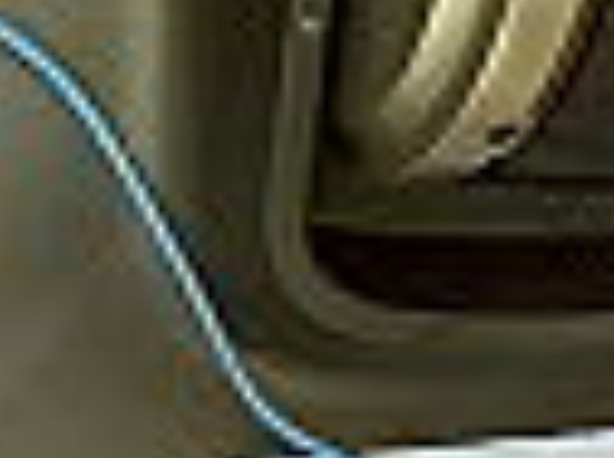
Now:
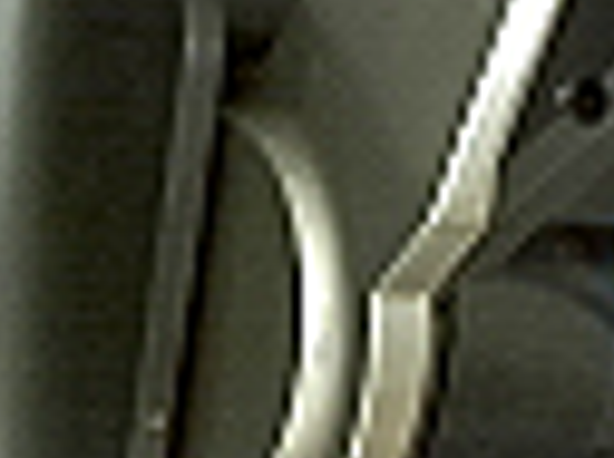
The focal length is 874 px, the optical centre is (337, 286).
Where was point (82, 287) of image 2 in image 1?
out of view
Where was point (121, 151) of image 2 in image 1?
out of view
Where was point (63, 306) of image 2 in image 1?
out of view
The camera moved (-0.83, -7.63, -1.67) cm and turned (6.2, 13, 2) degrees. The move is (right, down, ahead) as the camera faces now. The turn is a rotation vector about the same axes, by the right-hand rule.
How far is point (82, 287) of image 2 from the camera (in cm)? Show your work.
In image 1: out of view, so can't triangulate
Depth ≈ 22.4 cm
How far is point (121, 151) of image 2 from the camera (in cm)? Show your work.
In image 1: out of view, so can't triangulate
Depth ≈ 21.6 cm
